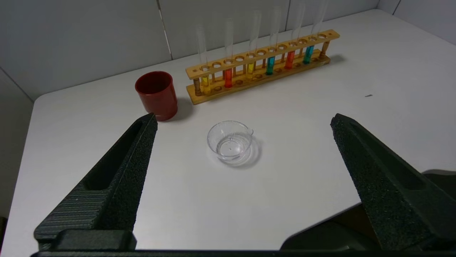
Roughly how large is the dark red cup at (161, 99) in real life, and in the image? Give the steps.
Actual span ≈ 11.2 cm
Edge pixels: (148, 72), (170, 118)
Span in the image = √((170 − 148)² + (118 − 72)²) = 51 px
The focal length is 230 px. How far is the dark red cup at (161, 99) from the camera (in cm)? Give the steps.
Depth = focal length × actual span / span in the image = 230 × 11.2 / 51 = 50.5 cm
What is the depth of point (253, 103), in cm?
55.9
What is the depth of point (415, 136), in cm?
47.1
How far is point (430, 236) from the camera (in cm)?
6.2
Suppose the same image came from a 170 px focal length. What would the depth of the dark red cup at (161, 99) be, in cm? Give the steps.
Depth = focal length × actual span / span in the image = 170 × 11.2 / 51 = 37.3 cm
